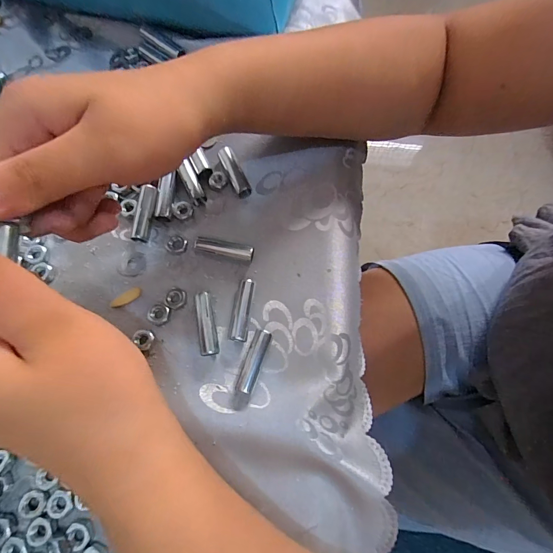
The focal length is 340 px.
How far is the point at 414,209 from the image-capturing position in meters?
1.106

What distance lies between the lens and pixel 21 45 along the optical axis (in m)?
0.289

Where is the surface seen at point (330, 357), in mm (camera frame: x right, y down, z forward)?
(34, 51, 218)

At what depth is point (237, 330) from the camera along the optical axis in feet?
0.711

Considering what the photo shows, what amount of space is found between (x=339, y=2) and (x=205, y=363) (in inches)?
13.14

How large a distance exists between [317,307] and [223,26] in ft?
0.754

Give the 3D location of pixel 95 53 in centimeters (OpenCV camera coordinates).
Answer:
(-15.3, -18.9, 29.2)

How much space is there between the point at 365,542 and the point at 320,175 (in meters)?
0.237

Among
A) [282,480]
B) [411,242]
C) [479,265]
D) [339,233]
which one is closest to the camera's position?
[282,480]

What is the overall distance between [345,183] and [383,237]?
87.1 cm

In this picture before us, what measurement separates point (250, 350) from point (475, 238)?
3.730ft

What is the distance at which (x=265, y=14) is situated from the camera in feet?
0.870

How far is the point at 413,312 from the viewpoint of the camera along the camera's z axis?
0.313 m

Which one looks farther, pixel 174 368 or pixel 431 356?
pixel 431 356

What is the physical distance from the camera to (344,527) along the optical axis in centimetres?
19.6

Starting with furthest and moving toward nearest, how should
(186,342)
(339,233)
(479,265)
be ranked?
1. (479,265)
2. (339,233)
3. (186,342)

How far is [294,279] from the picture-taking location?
233 mm

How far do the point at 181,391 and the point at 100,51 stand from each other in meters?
0.288

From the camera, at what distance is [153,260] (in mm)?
235

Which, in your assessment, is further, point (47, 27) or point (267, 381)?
point (47, 27)

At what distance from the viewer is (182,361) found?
0.216m

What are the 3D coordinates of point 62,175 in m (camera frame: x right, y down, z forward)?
(-0.081, -0.038, 0.130)

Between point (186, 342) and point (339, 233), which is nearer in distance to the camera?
point (186, 342)
